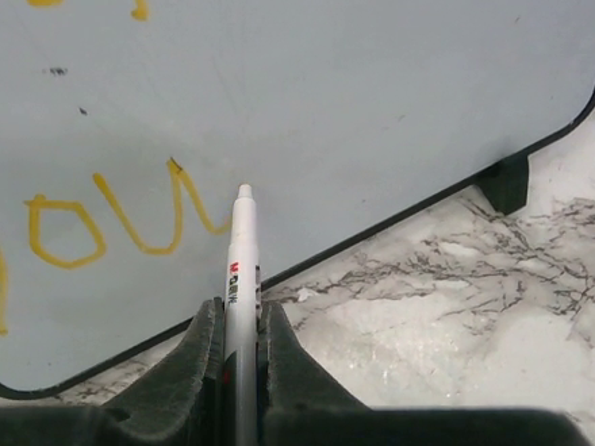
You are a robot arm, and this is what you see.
[INFO] farther object (the surface at column 210, row 104 | the surface at column 330, row 133): surface at column 330, row 133
[INFO] farther object (the surface at column 137, row 141 | the surface at column 356, row 114): surface at column 356, row 114
[INFO] farther object (the surface at column 549, row 4 | the surface at column 149, row 137): surface at column 549, row 4
[INFO] the surface at column 207, row 243 camera range (centimetres): 20
[INFO] straight-line distance the surface at column 356, row 114 to the surface at column 149, row 137 (centimetres): 7
[INFO] Euclidean the surface at column 549, row 4–the surface at column 330, row 133 (centimetres): 9
